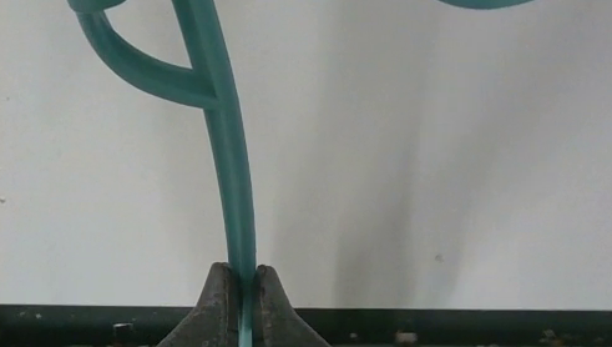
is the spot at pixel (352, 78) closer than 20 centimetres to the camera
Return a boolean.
False
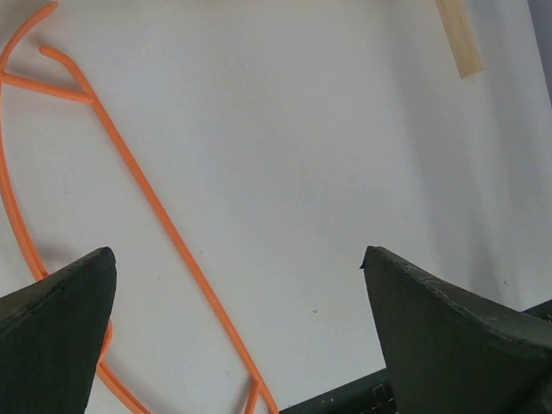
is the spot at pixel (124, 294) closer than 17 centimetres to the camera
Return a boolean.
False
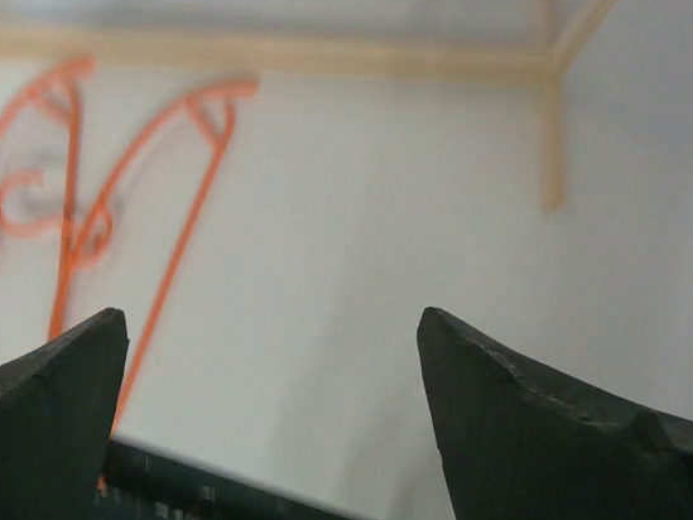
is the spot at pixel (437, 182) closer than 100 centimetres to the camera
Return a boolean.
True
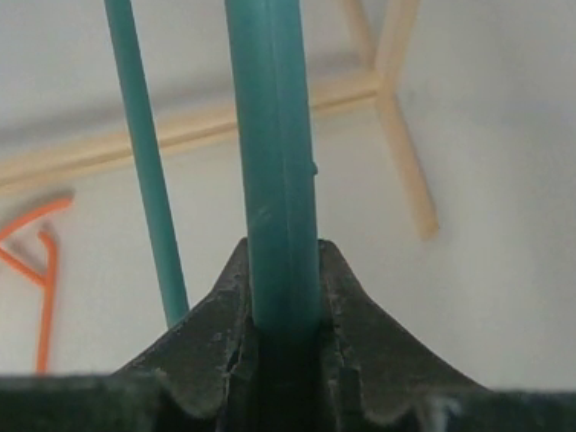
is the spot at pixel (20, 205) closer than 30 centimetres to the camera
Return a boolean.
False
